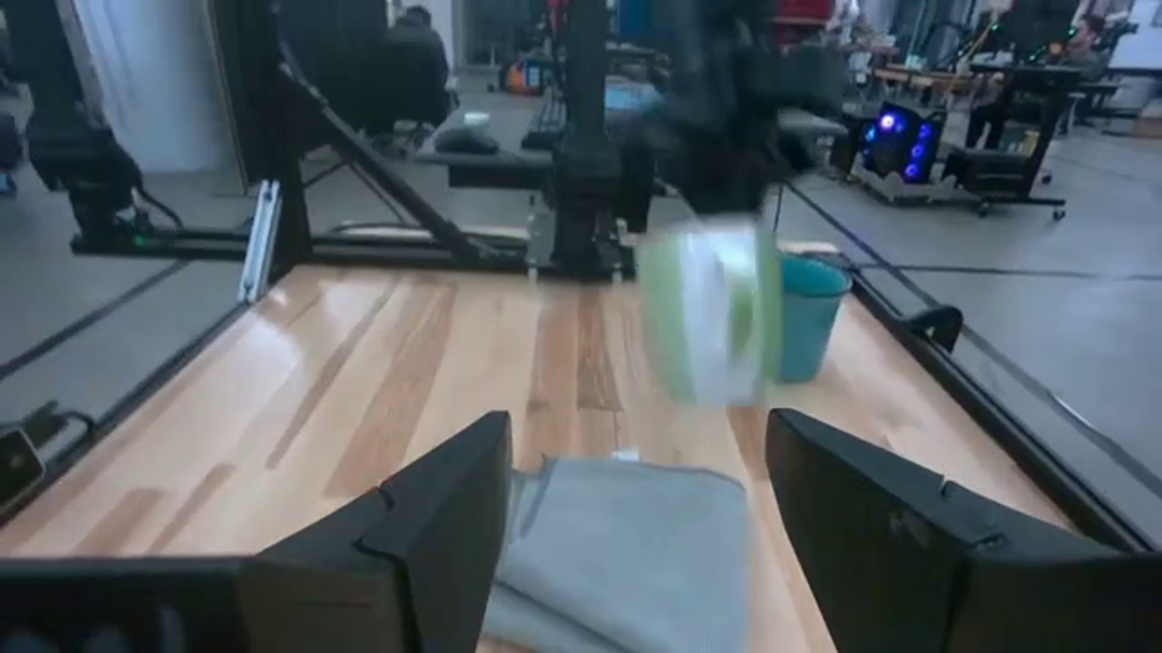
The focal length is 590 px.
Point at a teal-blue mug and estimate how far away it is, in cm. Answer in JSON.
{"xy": [812, 311], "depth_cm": 52.9}
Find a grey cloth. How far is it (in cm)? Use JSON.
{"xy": [623, 561], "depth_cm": 35.2}
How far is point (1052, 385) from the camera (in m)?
2.283
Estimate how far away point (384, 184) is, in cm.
72.9
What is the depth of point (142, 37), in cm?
342.4
